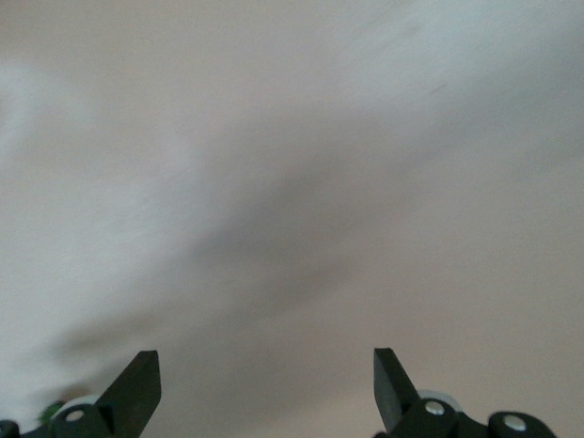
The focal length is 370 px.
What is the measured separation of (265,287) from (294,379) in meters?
0.112

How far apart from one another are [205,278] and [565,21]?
35.4cm

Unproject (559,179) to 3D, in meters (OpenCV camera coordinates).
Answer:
(0.206, -0.030, 0.279)

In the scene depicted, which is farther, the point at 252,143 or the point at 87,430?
the point at 252,143

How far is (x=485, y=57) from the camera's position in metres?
0.262

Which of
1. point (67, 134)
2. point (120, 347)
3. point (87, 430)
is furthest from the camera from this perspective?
point (120, 347)

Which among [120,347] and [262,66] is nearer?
[262,66]

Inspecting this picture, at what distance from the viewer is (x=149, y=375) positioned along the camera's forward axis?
0.453 ft

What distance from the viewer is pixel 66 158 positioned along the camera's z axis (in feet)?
1.137

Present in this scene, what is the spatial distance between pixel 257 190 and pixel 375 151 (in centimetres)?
10.7

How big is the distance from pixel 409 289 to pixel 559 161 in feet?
0.508

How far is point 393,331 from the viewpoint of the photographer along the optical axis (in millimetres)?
346

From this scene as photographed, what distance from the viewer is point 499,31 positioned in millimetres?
255

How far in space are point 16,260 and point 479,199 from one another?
474mm

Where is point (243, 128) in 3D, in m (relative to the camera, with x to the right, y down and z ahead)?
(-0.041, -0.077, 0.309)

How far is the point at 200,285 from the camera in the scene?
0.367 meters

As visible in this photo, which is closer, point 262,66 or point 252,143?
point 262,66

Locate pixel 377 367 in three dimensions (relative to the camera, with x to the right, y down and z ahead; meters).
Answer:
(0.033, 0.056, 0.138)

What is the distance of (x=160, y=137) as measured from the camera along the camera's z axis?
1.063ft

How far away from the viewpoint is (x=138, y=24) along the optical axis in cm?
29.6

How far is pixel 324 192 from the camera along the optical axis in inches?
12.39

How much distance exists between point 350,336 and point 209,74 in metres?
0.273

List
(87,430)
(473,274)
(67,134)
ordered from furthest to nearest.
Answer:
(67,134) → (473,274) → (87,430)
